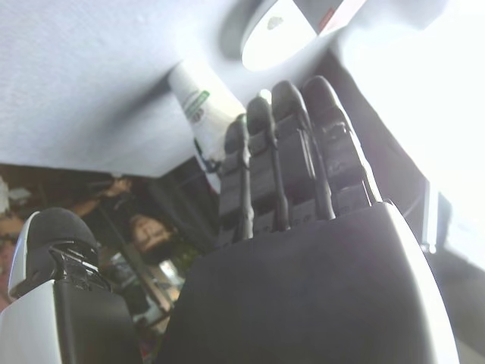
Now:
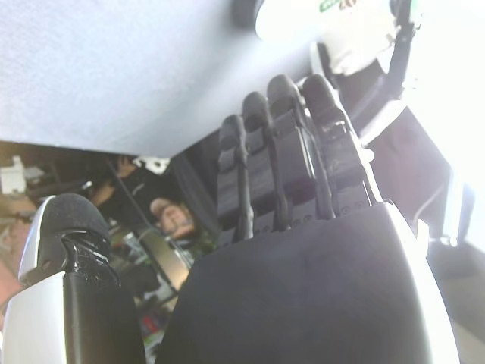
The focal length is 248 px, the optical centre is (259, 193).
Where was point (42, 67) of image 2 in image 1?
[49, 97]
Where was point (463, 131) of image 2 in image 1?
[434, 146]
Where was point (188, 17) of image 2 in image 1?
[182, 51]
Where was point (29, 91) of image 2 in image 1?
[35, 118]
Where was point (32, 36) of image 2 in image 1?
[44, 70]
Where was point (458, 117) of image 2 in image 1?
[429, 134]
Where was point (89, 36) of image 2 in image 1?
[94, 69]
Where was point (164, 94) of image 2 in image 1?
[157, 117]
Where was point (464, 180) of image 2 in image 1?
[439, 191]
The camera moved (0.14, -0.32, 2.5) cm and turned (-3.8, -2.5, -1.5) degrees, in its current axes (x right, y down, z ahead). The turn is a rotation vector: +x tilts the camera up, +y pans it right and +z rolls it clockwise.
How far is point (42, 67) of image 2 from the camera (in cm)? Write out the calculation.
Same point in image 1: (49, 97)
Lens distortion: too large to triangulate
Depth by eye: about 22.0 cm
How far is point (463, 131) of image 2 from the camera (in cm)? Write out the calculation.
Same point in image 1: (434, 146)
Lens distortion: small
With the camera's turn undone = (434, 146) rotated by (3.8, 2.5, 1.5) degrees = (455, 132)
Disparity in x = 455 - 463 = -8 px, too small to triangulate
Depth by eye: about 49.9 cm
